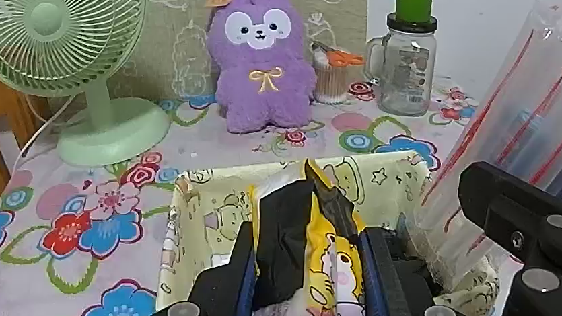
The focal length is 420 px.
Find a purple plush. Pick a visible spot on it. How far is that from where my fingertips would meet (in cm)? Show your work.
Where the fingertips would meet: at (306, 235), depth ≈ 13.1 cm
Purple plush: at (267, 79), depth ≈ 54.1 cm
Forward = object depth - fingertip depth = 54.1 - 13.1 = 41.0 cm
Right of the fingertips ≈ -5.1 cm
Down from the fingertips ≈ -9.9 cm
Total distance = sqrt(forward^2 + right^2 + down^2) = sqrt(41.0^2 + (-5.1)^2 + (-9.9)^2) = 42.5 cm
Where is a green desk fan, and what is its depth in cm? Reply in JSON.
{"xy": [54, 11], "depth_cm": 35.0}
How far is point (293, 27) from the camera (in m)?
0.57
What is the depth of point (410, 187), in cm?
33.0
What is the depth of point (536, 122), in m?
0.10
